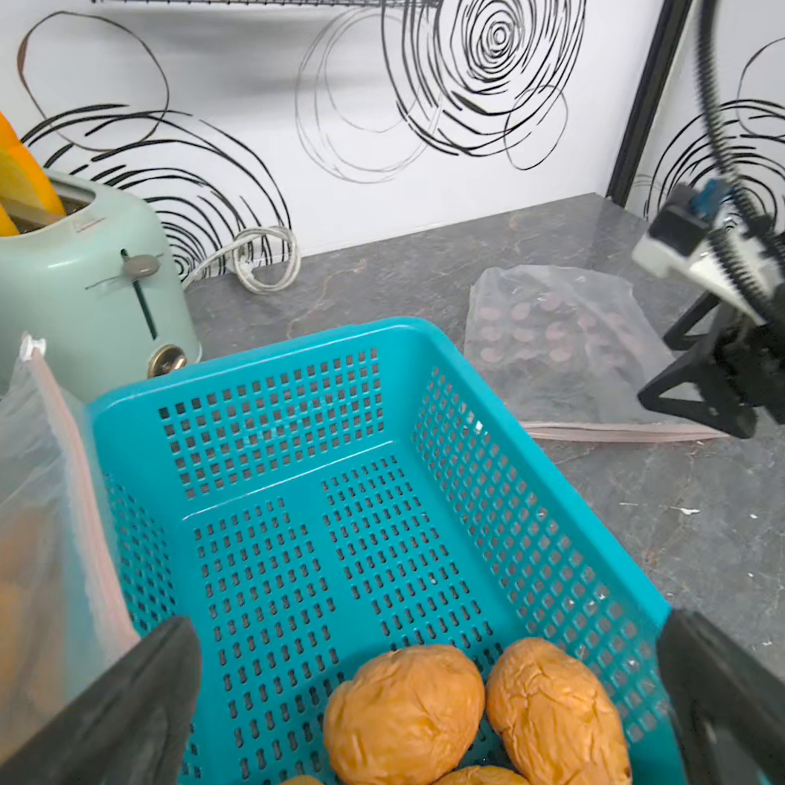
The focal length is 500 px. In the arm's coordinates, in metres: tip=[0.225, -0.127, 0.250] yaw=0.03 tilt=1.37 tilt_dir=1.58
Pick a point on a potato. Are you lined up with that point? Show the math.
Potato: at (555, 718)
Where the gripper would land if lowered straight down: below the picture
Gap right in the picture ≈ 0.086 m
Gap up in the picture ≈ 0.050 m
Picture right, in the arm's axes = (cos(yaw), sin(yaw)) = (cos(0.03), sin(0.03)) = (1.000, 0.030)
Picture up, in the arm's axes = (-sin(yaw), cos(yaw)) = (-0.030, 1.000)
Move = gap right · picture right + gap up · picture up = 0.086 · (1.000, 0.030) + 0.050 · (-0.030, 1.000) = (0.084, 0.053) m
Goal = tip + move = (0.225, -0.127) + (0.084, 0.053) = (0.309, -0.074) m
Length of the move = √(0.084² + 0.053²) = 0.099 m
Lined up (within 0.02 m)? 0.099 ≥ 0.02, so no
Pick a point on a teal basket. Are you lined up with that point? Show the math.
Teal basket: at (347, 513)
Where the gripper would land if lowered straight down: below the picture
Gap right in the picture ≈ -0.035 m
Gap up in the picture ≈ 0.200 m
Picture right, in the arm's axes = (cos(yaw), sin(yaw)) = (cos(0.03), sin(0.03)) = (1.000, 0.030)
Picture up, in the arm's axes = (-sin(yaw), cos(yaw)) = (-0.030, 1.000)
Move = gap right · picture right + gap up · picture up = -0.035 · (1.000, 0.030) + 0.200 · (-0.030, 1.000) = (-0.041, 0.199) m
Goal = tip + move = (0.225, -0.127) + (-0.041, 0.199) = (0.184, 0.072) m
Length of the move = √((-0.041)² + 0.199²) = 0.203 m
Lined up (within 0.02 m)? 0.203 ≥ 0.02, so no
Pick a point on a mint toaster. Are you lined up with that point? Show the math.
Mint toaster: at (78, 280)
Where the gripper would land if lowered straight down: below the picture
Gap right in the picture ≈ -0.234 m
Gap up in the picture ≈ 0.270 m
Picture right, in the arm's axes = (cos(yaw), sin(yaw)) = (cos(0.03), sin(0.03)) = (1.000, 0.030)
Picture up, in the arm's axes = (-sin(yaw), cos(yaw)) = (-0.030, 1.000)
Move = gap right · picture right + gap up · picture up = -0.234 · (1.000, 0.030) + 0.270 · (-0.030, 1.000) = (-0.242, 0.263) m
Goal = tip + move = (0.225, -0.127) + (-0.242, 0.263) = (-0.017, 0.136) m
Length of the move = √((-0.242)² + 0.263²) = 0.357 m
Lined up (within 0.02 m)? 0.357 ≥ 0.02, so no
